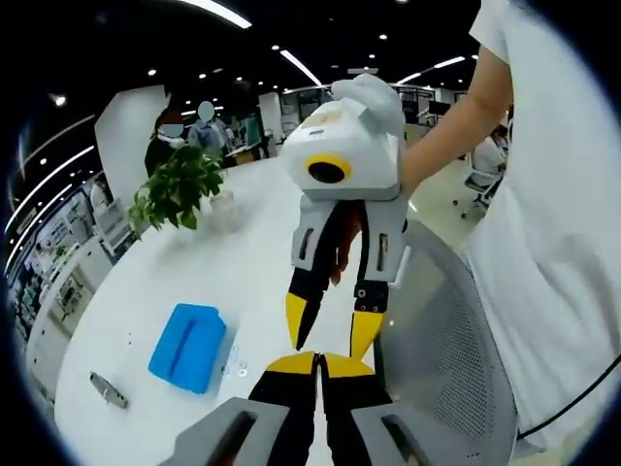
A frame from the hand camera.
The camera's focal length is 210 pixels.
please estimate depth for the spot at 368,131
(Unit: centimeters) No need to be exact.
Estimated at 9 cm.

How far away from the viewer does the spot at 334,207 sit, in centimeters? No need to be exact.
It's 16 cm away.

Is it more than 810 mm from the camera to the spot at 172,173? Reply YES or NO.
NO

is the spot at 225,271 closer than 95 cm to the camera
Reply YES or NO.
YES

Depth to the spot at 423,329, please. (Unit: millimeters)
Around 252 mm.

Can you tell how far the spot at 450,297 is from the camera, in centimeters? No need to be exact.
Around 23 cm.

